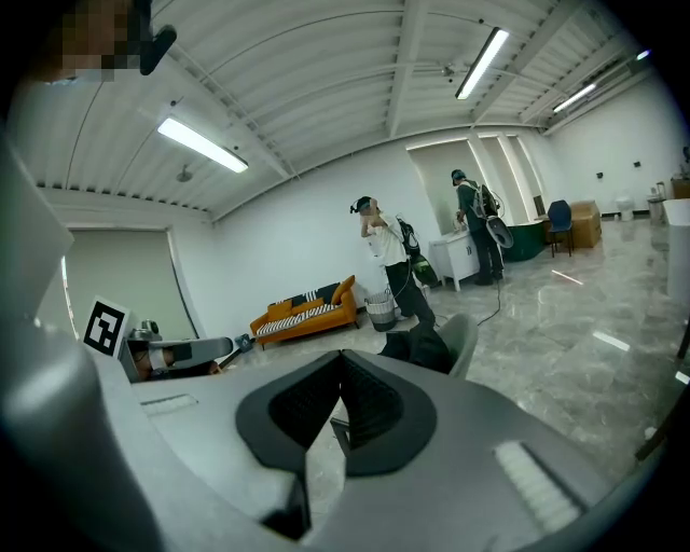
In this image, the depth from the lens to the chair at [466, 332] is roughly 0.36 meters.
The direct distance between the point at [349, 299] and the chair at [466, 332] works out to 2.07 meters.
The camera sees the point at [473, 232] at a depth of 1.88 meters.
